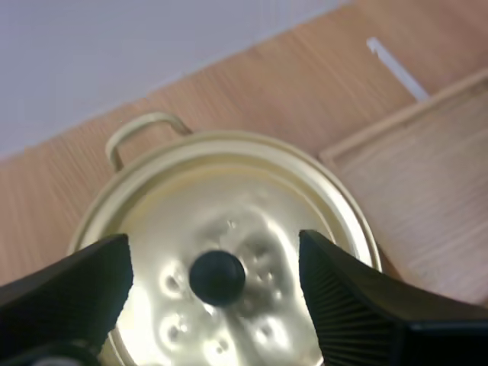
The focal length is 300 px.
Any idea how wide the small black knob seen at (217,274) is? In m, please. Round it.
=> 0.03m
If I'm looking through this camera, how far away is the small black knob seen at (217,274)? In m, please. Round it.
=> 0.13m
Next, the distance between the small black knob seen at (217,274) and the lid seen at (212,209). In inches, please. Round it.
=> 2in
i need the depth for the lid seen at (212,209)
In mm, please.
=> 171mm
